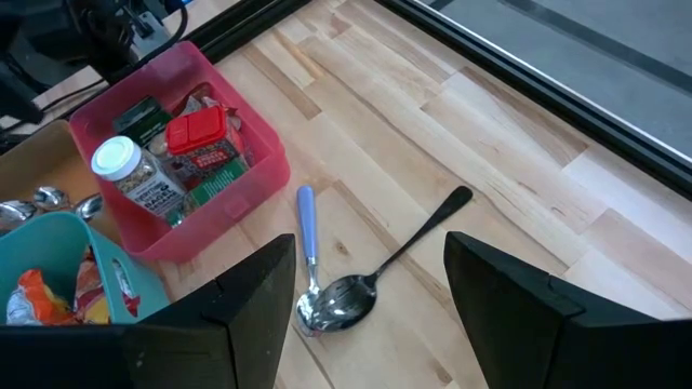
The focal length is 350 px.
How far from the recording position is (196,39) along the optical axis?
55.5 cm

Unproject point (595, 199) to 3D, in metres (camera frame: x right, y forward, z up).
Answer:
(0.246, 0.343, -0.006)

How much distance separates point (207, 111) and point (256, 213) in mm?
124

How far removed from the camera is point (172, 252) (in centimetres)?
36.5

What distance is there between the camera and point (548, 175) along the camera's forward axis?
0.363 meters

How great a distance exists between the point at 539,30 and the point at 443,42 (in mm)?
1466

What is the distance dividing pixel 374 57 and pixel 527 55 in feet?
4.525

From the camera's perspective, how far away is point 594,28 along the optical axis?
1.552m

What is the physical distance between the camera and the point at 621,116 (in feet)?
4.390

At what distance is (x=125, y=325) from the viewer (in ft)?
0.124

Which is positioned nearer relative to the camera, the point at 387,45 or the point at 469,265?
the point at 469,265

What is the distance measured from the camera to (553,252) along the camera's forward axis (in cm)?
32.8

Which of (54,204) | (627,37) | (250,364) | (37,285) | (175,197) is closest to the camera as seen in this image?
(250,364)

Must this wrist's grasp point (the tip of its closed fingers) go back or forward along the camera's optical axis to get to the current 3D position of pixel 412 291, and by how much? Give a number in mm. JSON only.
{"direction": "forward", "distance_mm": 228}

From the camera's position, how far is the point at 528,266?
0.084 m

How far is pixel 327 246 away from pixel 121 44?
37.4 centimetres

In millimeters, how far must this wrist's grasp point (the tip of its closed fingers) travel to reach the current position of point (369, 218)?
271

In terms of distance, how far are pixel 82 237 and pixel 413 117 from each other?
36.8 centimetres

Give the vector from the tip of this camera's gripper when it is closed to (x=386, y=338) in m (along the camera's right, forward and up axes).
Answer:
(0.028, 0.213, -0.115)

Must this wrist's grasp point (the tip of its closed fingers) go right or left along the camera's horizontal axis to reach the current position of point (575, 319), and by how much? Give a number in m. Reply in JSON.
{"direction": "right", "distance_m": 0.030}

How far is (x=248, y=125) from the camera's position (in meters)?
0.466

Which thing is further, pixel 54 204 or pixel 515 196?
pixel 54 204

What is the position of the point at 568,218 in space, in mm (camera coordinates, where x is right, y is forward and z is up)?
(217, 339, -25)

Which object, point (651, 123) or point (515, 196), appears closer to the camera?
point (515, 196)

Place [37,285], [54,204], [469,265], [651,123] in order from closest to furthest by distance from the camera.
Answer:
[469,265], [37,285], [54,204], [651,123]

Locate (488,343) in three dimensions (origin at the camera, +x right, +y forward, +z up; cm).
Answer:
(3.7, 9.0, -3.9)

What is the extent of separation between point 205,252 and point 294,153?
15.5cm
